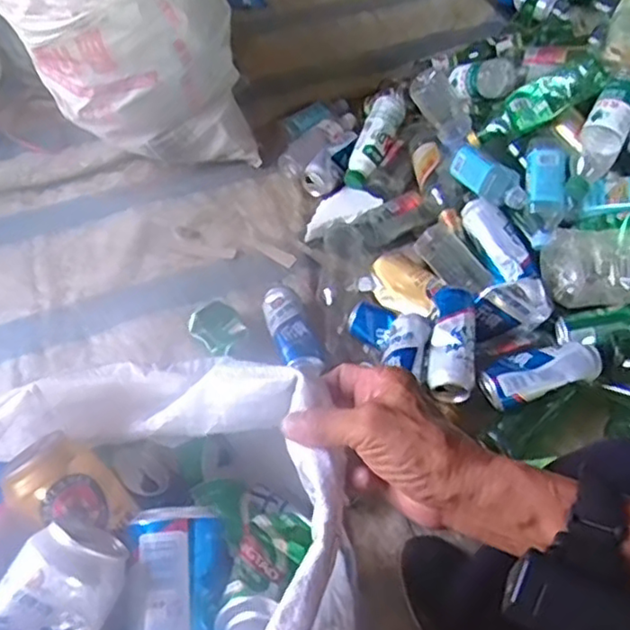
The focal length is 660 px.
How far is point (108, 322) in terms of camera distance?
1134mm

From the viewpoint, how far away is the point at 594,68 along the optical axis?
106.2 cm

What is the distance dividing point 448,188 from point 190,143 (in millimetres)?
526

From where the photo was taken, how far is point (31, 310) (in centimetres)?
116.6

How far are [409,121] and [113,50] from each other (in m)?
0.601

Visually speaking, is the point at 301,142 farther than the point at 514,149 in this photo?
Yes

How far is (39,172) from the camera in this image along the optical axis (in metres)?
1.386

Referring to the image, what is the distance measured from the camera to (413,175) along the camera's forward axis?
4.191 feet

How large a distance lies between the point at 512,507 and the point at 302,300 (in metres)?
0.775

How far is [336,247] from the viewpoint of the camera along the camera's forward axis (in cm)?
119.9

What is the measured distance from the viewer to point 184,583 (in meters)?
0.421

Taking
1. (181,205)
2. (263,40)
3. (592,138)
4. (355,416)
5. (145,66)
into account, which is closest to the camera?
(355,416)

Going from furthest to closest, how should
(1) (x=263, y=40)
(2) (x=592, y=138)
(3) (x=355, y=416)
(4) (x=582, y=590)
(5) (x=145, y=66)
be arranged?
(1) (x=263, y=40) → (5) (x=145, y=66) → (2) (x=592, y=138) → (3) (x=355, y=416) → (4) (x=582, y=590)

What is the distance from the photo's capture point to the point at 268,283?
117.4 centimetres

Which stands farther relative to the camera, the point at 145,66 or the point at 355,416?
the point at 145,66

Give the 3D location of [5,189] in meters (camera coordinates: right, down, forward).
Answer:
(-0.638, -0.259, 1.367)

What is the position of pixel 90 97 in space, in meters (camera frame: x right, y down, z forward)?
(-0.417, -0.403, 1.229)

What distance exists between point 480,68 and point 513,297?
1.467 ft

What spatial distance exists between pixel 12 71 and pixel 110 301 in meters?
0.739

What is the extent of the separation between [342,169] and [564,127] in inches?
16.50

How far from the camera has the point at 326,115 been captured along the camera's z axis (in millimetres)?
1419

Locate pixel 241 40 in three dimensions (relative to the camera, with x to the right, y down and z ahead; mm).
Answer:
(-187, -700, 1693)

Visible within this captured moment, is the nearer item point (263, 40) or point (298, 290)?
point (298, 290)
